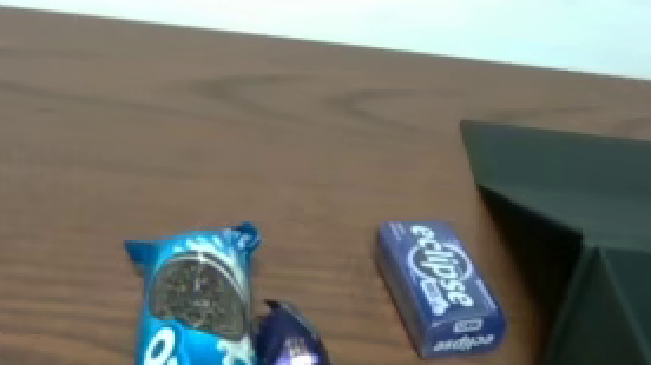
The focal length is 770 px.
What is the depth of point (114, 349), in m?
0.32
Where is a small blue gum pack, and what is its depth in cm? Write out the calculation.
Location: (442, 293)
Edge pixels: (398, 304), (475, 270)
Span in the image = √((475 - 398)² + (304 - 270)²) = 84 px
Physical span ≈ 4.0 cm
Distance = focal length · physical span / span in the image = 770 · 4.0 / 84 = 36.7 cm
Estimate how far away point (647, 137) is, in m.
0.56
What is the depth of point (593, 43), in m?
0.64
